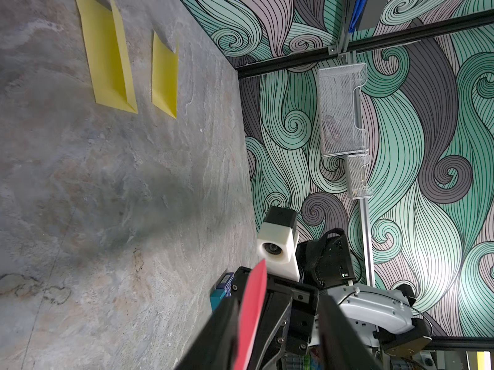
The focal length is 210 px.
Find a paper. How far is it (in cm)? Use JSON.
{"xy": [105, 43], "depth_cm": 26.1}
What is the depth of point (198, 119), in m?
0.465
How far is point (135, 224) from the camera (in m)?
0.278
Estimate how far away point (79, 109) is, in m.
0.225
